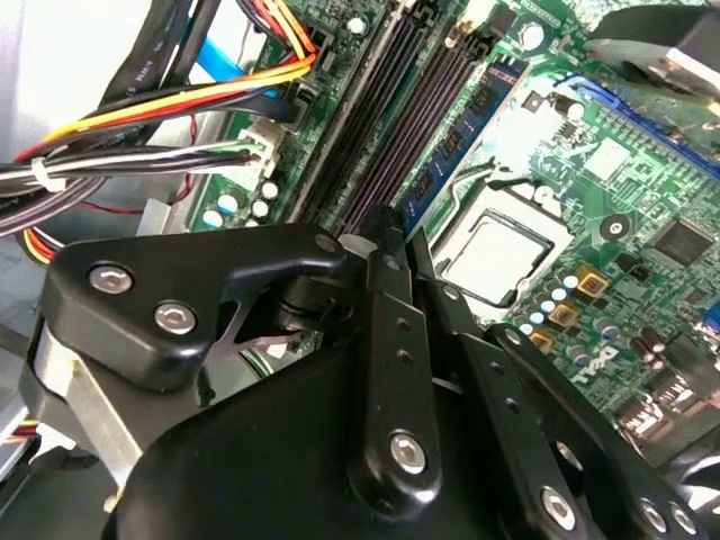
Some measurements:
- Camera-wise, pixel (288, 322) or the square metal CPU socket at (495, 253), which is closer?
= pixel (288, 322)
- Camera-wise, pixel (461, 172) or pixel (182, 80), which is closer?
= pixel (182, 80)
